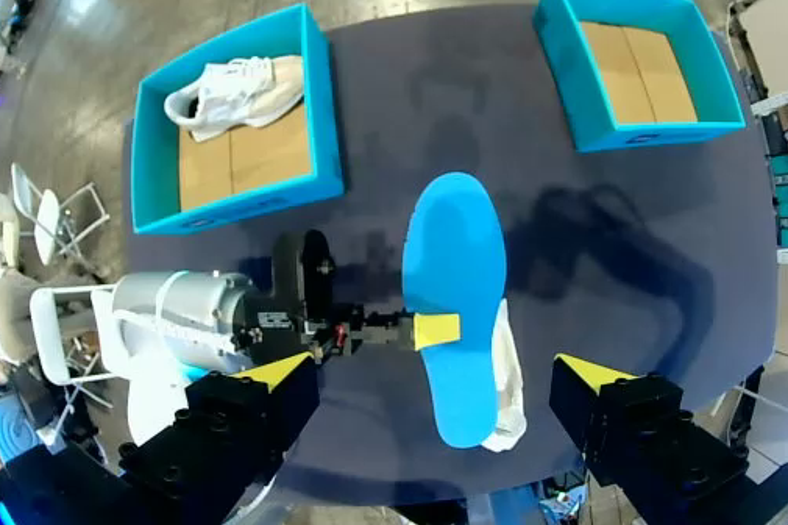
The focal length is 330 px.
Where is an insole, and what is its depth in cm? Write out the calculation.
Location: (453, 250)
Endpoints: (409, 310), (496, 310)
Size in pixels = 496 − 409 = 87 px
Actual size ≈ 7.4 cm
Depth = focal length × actual size / size in pixels = 330 × 7.4 / 87 = 28.1 cm
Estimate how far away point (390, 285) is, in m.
0.531
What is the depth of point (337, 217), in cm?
52.8
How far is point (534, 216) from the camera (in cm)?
53.3
